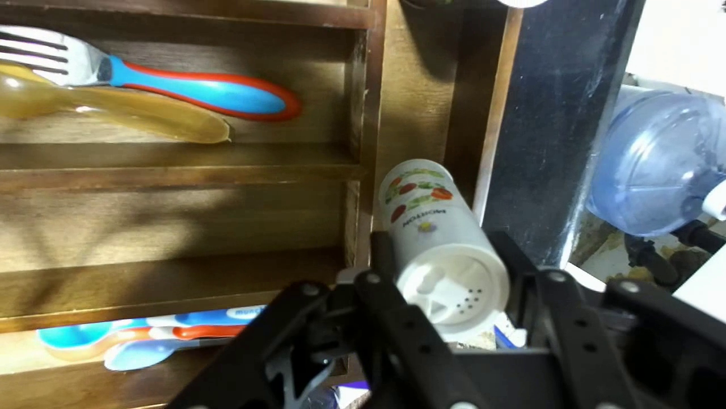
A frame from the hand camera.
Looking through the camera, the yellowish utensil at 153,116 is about 8 inches away.
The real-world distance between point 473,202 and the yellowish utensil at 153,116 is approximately 7 inches.
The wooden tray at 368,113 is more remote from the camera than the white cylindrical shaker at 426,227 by 2 inches.
